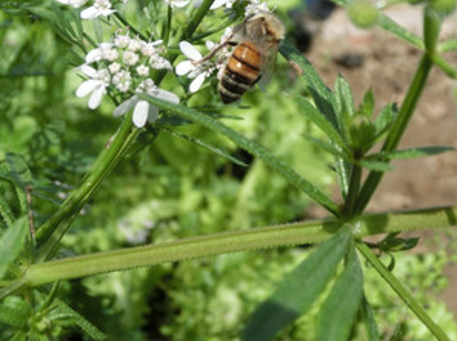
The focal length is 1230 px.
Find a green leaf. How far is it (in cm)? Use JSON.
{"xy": [250, 149], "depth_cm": 14.2}
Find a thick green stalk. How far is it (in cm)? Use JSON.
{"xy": [83, 191], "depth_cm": 16.1}
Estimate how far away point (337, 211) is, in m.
0.148
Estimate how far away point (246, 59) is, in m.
0.184
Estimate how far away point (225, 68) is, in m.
0.183
